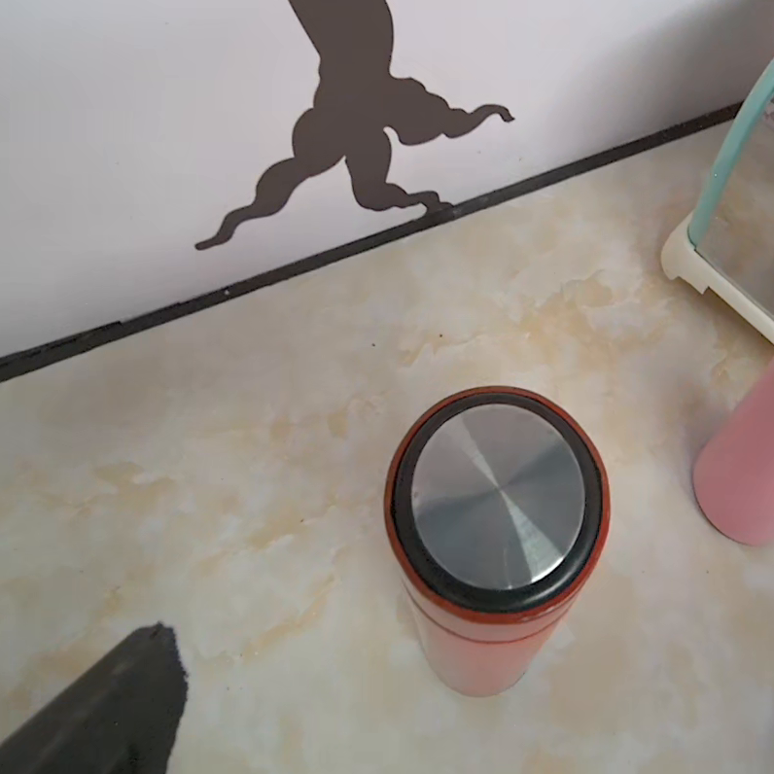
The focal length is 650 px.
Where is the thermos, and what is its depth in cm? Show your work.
Pixel: (497, 536)
Opposite edges: (400, 566), (609, 502)
Size in the image = √((609 − 400)² + (566 − 502)²) = 219 px
True size ≈ 5.9 cm
Distance = focal length × true size ÷ size in the image = 650 × 5.9 ÷ 219 = 17.5 cm
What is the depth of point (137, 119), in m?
0.38
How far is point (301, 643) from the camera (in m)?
0.35
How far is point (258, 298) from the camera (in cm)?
46.6
